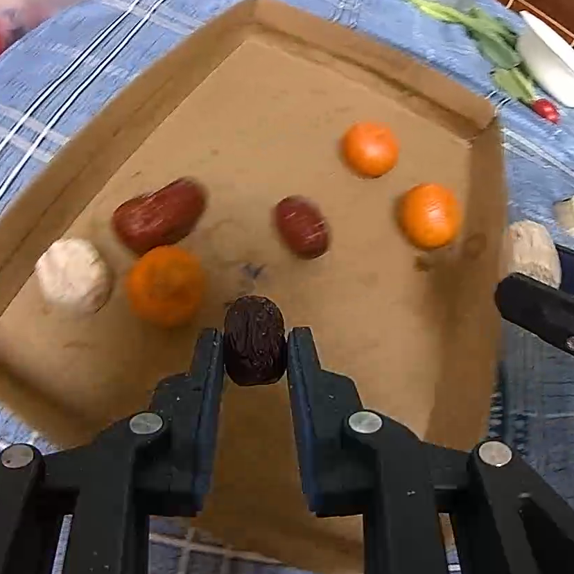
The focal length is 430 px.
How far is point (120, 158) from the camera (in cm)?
21.4
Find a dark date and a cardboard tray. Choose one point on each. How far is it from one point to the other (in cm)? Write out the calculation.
Dark date: at (255, 348), depth: about 11.7 cm
Cardboard tray: at (247, 110), depth: about 25.9 cm
Offset across the image: about 10.8 cm
Depth offset = 25.9 - 11.7 = 14.2 cm
Distance = sqrt(offset across the image^2 + depth offset^2) = sqrt(10.8^2 + 14.2^2) = 17.8 cm
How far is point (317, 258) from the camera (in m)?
0.207
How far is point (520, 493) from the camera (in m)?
0.052
